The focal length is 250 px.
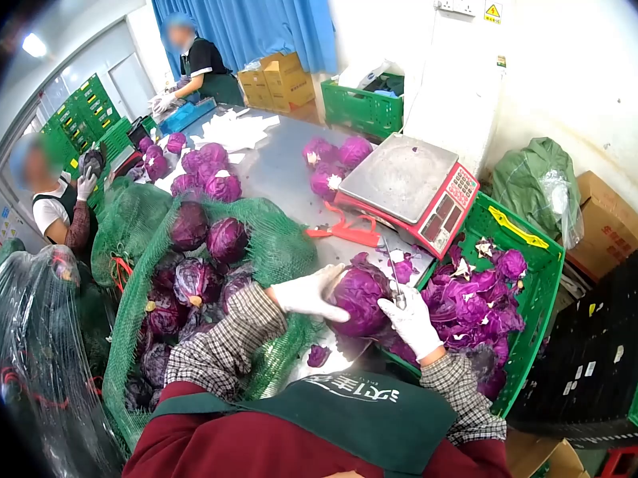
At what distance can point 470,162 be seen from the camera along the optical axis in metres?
1.056

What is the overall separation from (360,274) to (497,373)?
22.42 inches

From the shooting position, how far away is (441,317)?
0.475 m

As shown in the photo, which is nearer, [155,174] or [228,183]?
[228,183]

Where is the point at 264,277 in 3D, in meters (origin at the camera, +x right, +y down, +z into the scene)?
(-0.114, 0.078, 0.494)

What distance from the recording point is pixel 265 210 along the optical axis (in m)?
0.597

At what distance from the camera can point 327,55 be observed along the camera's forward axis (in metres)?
1.551

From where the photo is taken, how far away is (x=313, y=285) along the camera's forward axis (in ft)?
1.315

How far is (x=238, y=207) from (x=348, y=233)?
0.975ft

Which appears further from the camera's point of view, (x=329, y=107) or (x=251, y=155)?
(x=329, y=107)

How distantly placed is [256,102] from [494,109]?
2.128 meters

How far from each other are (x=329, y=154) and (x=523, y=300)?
0.869 meters

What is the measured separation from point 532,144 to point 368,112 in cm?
99.9

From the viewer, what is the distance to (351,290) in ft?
1.336

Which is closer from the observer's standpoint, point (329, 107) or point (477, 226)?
point (477, 226)

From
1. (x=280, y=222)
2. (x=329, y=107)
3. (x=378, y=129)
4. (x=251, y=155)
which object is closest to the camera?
(x=280, y=222)

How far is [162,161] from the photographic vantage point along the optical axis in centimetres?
102.3

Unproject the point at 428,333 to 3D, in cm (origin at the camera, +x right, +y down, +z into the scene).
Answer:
(17.7, 15.6, 35.0)

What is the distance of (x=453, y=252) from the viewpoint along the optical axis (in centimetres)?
66.7

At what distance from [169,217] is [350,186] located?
0.475 metres

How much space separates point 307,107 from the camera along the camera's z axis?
2098mm

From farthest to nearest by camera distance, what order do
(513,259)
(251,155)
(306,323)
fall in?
(251,155) > (513,259) > (306,323)

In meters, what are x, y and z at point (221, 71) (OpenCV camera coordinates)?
(-0.733, -1.196, 1.353)
